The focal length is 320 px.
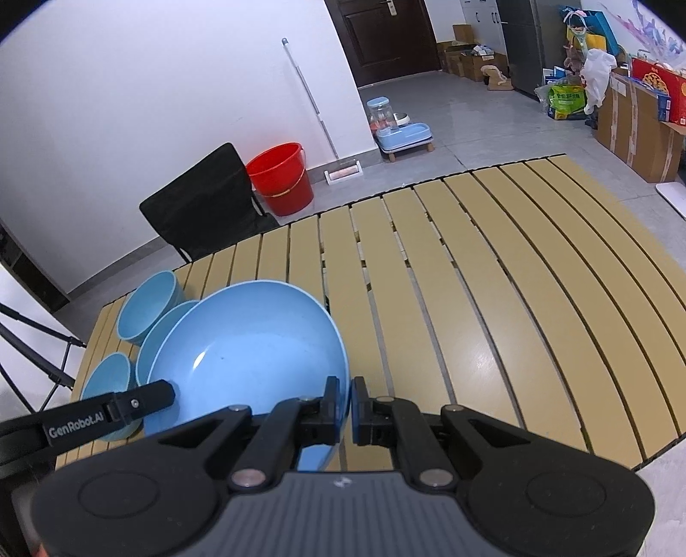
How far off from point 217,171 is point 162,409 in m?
0.924

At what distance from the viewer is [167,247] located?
1970mm

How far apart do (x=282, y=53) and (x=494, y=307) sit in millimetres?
1547

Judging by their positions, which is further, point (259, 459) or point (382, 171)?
point (382, 171)

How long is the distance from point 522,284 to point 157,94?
1.849 m

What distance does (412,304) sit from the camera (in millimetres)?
385

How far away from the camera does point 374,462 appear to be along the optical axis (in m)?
0.283

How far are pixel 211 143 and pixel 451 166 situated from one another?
1300mm

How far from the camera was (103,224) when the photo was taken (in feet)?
5.772

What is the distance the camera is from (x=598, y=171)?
3.679 ft

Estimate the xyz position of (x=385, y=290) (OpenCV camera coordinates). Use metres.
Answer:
(0.052, -0.024, 0.413)

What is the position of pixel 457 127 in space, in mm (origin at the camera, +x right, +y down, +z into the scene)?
(731, -1177, 1729)

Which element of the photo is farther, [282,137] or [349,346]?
[282,137]

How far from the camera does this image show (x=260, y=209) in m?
1.059

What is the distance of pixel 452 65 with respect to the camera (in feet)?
8.670

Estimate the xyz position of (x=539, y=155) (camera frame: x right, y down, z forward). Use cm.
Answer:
(103.6, -81.7, 131.8)

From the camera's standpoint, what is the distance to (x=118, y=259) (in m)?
2.015

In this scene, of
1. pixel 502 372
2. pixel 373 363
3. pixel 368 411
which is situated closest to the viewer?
pixel 368 411

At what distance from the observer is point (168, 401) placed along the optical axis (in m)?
0.169

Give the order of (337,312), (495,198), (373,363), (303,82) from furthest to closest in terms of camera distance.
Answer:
(303,82), (495,198), (337,312), (373,363)

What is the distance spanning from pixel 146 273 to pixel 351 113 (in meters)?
1.650

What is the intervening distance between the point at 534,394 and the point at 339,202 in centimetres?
141.9

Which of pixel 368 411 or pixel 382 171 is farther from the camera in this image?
pixel 382 171
